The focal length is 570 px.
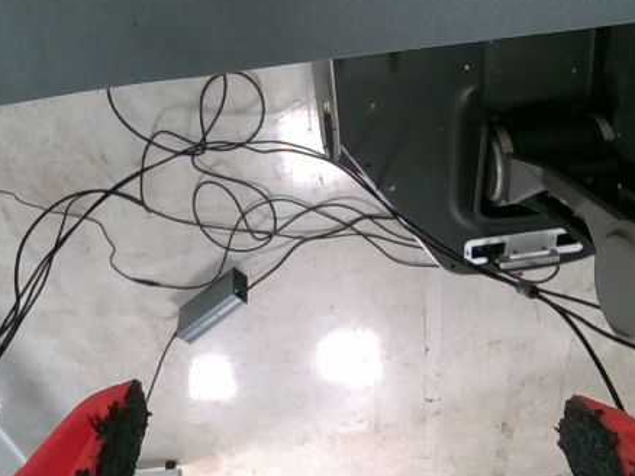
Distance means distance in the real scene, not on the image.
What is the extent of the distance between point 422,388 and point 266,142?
1015mm

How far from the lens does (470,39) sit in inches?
7.98

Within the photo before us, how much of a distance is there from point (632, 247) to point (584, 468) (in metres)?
0.488

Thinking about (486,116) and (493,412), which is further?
(493,412)

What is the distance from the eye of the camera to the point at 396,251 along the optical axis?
1445mm

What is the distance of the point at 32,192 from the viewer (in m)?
1.245

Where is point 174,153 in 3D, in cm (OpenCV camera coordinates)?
(-30.5, -18.0, 121.0)

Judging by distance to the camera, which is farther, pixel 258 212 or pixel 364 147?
pixel 258 212

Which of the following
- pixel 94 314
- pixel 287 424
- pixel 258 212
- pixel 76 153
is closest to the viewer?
pixel 76 153

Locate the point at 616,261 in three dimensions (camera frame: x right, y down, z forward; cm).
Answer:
(28.5, 2.3, 54.1)

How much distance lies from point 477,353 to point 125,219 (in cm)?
109.6

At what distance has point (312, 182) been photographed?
129.5 cm

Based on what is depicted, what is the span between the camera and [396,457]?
2.075m

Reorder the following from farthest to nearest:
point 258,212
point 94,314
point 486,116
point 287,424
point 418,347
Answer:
point 287,424, point 418,347, point 94,314, point 258,212, point 486,116

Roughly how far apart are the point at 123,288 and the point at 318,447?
970mm

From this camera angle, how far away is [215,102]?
115.1 cm

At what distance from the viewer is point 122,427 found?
8.5 centimetres

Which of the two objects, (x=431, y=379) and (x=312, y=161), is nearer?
(x=312, y=161)

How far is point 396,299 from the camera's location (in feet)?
5.085

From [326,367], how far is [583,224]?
111.9 centimetres

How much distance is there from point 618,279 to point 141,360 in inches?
55.08

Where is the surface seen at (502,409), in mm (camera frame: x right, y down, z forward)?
(638, 594, 1926)

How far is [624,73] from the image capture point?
0.873 meters
